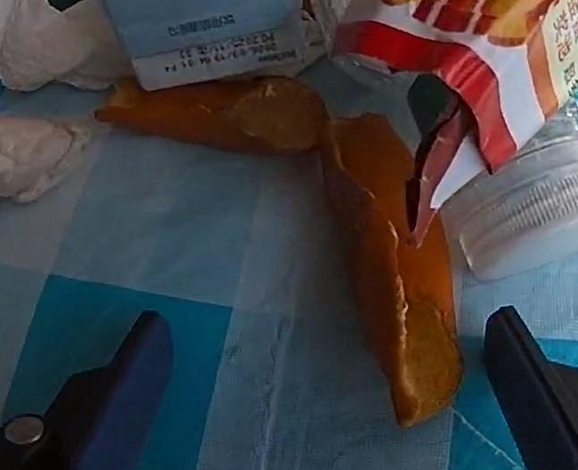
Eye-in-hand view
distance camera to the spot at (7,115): 6.5 inches
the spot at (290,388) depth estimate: 4.4 inches
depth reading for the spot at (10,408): 4.5 inches
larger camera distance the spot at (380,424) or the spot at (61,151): The spot at (61,151)
